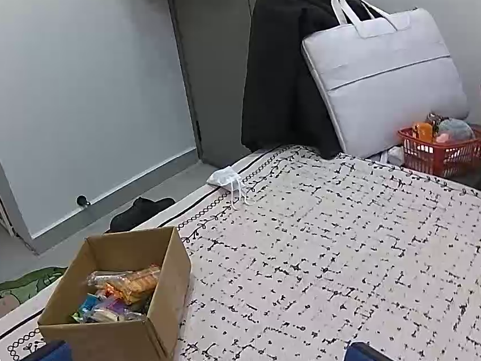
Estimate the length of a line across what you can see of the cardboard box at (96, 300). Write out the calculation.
Physical span: about 19.0 cm
Endpoints: (48, 301), (184, 299)
Span in pixels = sqrt((184 - 48)^2 + (301 - 299)^2) = 136 px
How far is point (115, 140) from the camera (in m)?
1.789
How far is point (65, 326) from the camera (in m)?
0.496
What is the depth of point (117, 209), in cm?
186.8
